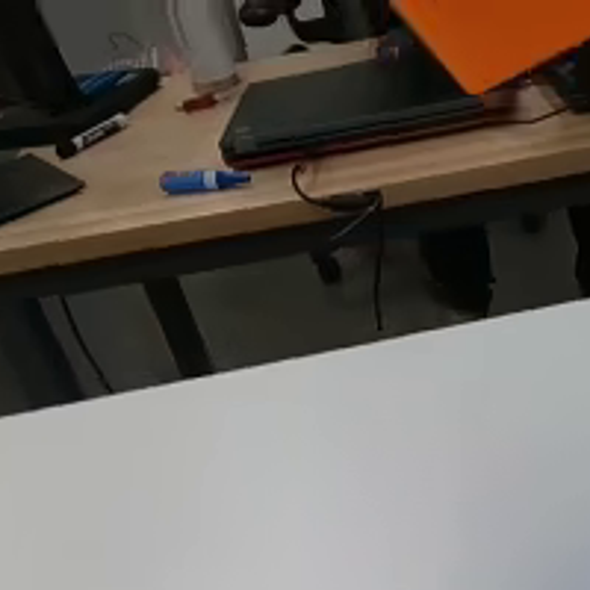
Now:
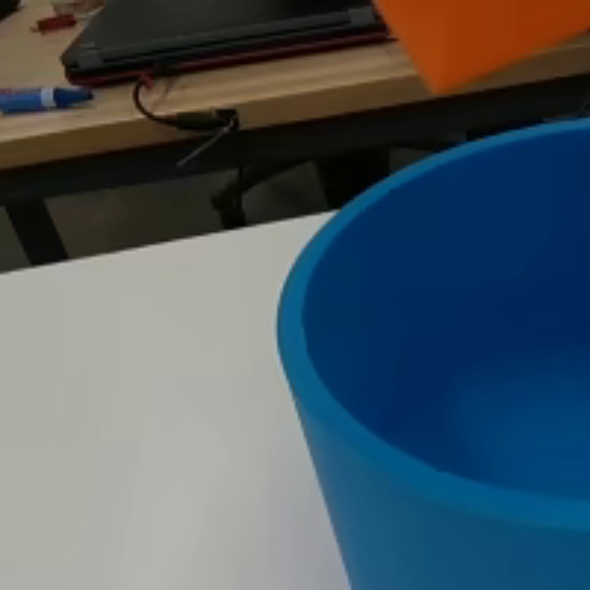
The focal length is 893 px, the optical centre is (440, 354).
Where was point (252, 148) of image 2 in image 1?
[391, 224]
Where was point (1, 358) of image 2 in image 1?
[275, 443]
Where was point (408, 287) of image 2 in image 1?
out of view
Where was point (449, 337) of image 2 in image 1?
out of view
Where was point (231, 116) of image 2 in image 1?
[375, 197]
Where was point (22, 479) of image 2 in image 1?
[321, 550]
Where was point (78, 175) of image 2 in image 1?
[236, 250]
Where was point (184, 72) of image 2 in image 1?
[326, 155]
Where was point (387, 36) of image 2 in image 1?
[512, 118]
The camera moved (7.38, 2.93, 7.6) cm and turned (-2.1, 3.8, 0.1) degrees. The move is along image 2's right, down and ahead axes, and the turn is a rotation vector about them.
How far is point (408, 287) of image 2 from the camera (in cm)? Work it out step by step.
In image 1: out of view, so can't triangulate
Depth ≈ 28.5 cm
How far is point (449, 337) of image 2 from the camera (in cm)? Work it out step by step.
In image 1: out of view, so can't triangulate
Depth ≈ 30.8 cm
